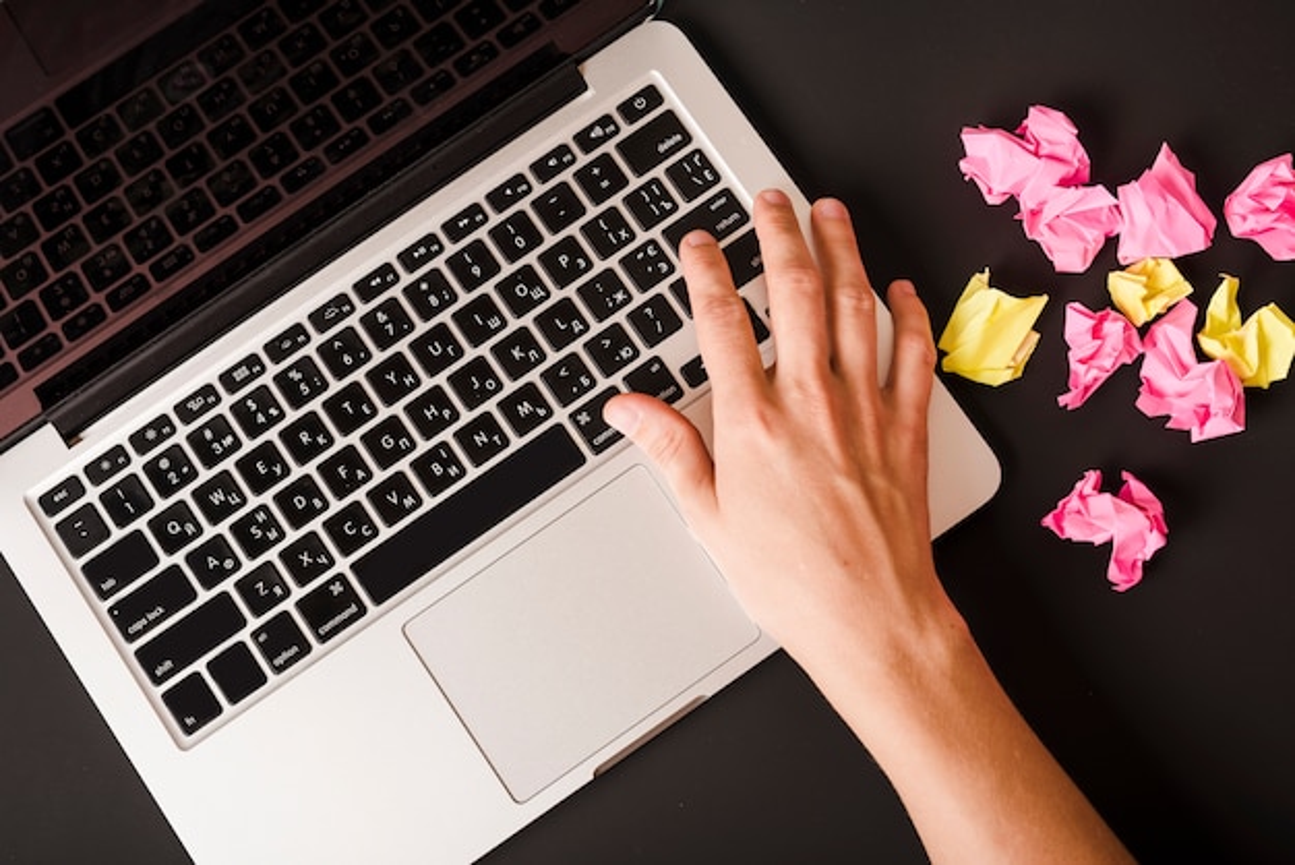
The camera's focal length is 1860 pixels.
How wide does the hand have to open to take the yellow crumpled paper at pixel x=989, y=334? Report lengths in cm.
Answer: 3.4cm.
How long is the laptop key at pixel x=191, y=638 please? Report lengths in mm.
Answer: 40mm.
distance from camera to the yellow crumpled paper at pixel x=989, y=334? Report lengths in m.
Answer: 0.674m.
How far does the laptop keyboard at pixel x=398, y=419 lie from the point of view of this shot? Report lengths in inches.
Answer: 26.4in.
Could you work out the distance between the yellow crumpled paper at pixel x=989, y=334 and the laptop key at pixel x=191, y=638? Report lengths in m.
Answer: 0.307m.
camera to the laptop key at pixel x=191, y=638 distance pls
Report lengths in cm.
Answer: 66.2cm.
